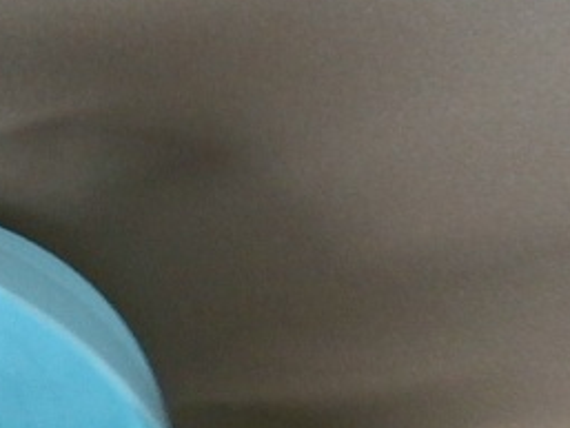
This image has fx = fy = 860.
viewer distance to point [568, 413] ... 18 cm.
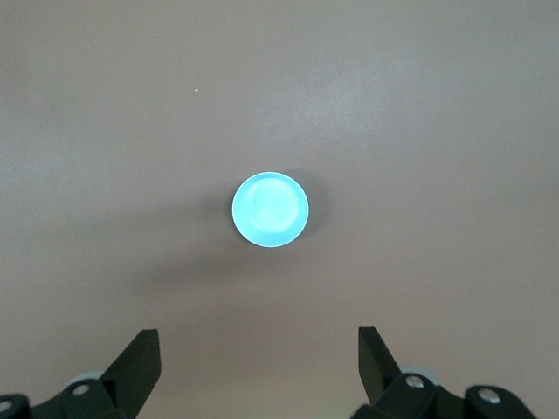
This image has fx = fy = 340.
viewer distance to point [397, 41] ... 52 cm.
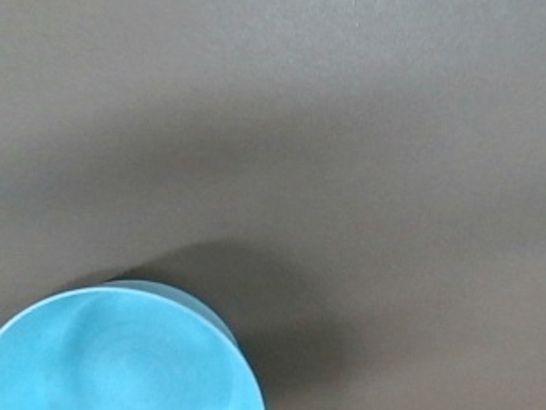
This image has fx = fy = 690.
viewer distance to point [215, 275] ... 31 cm.
